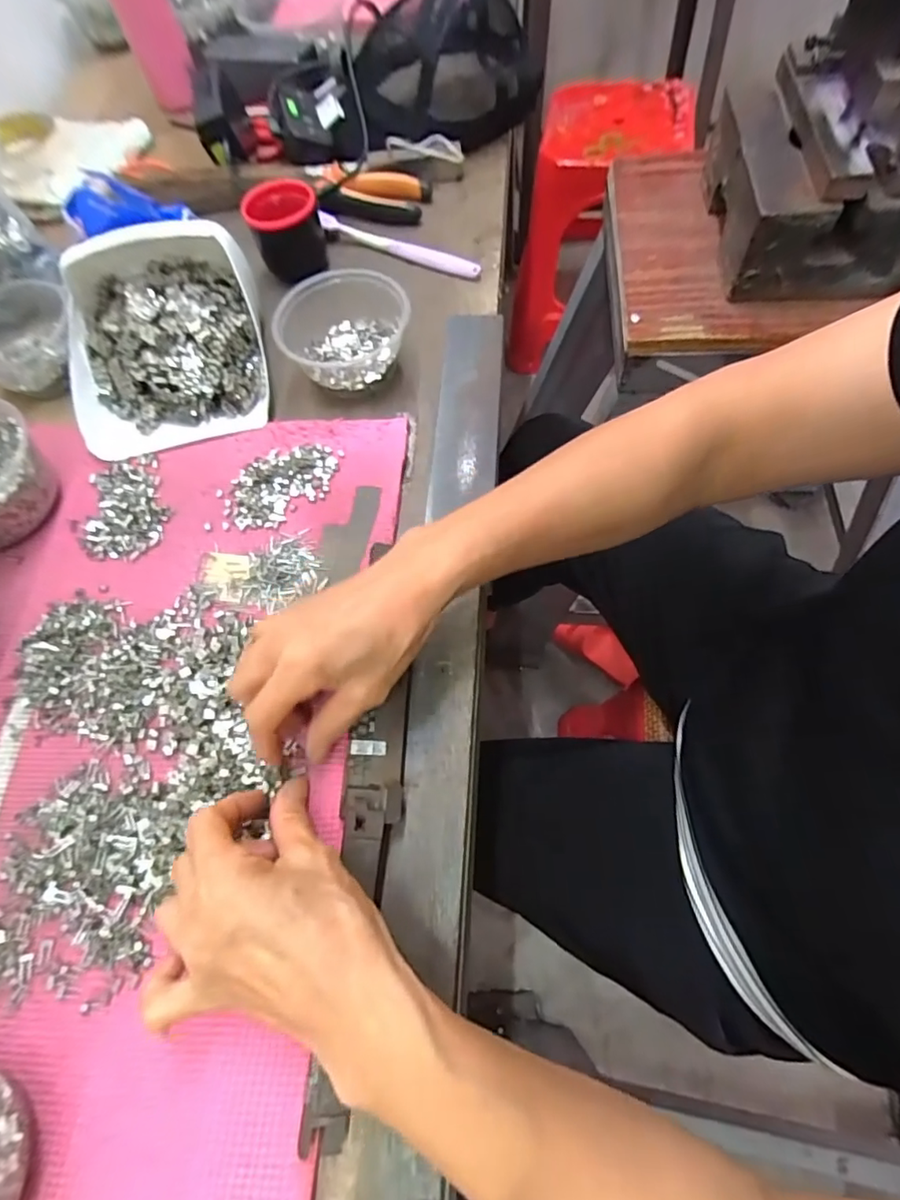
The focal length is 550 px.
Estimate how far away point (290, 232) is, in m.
0.493
